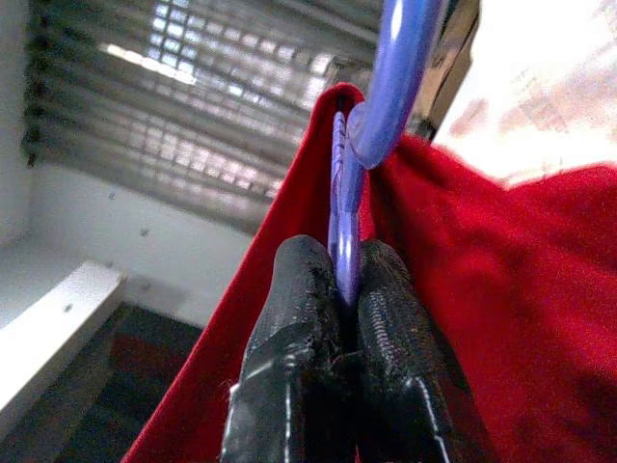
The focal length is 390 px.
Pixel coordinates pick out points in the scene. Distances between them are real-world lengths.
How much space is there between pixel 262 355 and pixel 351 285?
21mm

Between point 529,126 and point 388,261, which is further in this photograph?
point 529,126

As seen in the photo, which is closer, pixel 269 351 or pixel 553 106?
pixel 269 351

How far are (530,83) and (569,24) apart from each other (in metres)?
0.025

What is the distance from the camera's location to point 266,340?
6.1 cm

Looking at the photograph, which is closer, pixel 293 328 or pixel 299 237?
pixel 293 328

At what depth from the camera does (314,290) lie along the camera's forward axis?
68 millimetres

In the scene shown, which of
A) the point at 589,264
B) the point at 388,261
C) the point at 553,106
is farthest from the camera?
the point at 553,106

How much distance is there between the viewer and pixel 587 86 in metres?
0.154

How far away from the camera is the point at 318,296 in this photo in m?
0.067

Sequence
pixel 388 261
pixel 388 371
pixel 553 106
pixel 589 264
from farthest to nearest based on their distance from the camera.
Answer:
pixel 553 106 → pixel 589 264 → pixel 388 261 → pixel 388 371

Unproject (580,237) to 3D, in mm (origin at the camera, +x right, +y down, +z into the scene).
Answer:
(94, 2, 130)

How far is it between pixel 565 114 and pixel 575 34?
3.2 centimetres

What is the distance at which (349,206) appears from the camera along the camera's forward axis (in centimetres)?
7.8

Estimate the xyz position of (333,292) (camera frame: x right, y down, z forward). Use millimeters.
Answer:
(5, 11, 70)

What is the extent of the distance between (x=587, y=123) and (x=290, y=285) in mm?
151

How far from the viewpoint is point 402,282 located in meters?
0.073

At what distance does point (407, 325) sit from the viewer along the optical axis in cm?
6.2

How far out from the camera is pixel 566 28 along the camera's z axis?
0.528 ft

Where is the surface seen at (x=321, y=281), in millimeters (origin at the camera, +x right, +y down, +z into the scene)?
(3, 9, 71)

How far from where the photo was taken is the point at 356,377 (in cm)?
6.2
